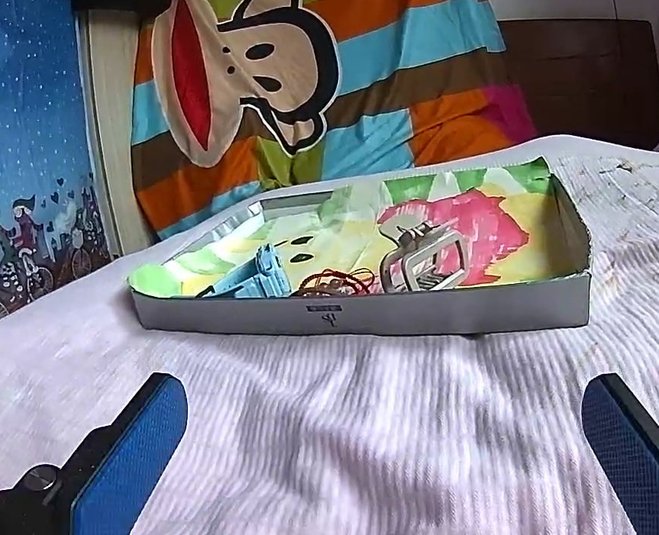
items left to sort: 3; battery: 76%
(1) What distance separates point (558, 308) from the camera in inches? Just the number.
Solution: 9.5
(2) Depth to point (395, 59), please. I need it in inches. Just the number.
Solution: 55.6
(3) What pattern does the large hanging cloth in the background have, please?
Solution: Colourful stripes with a cartoon monkey face
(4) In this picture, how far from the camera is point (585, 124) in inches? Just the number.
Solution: 56.9
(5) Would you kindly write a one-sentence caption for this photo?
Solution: A shallow painted box holding a few small items sits on a bed in front of a colourful hanging cloth.
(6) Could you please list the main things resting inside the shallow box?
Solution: A light blue clip-like item, a metallic or beige frame-like clip, and reddish cords
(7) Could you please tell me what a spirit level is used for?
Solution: Checking whether a surface is level or upright
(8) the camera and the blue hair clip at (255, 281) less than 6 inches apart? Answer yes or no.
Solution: No.
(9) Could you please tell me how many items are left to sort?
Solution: 3 items
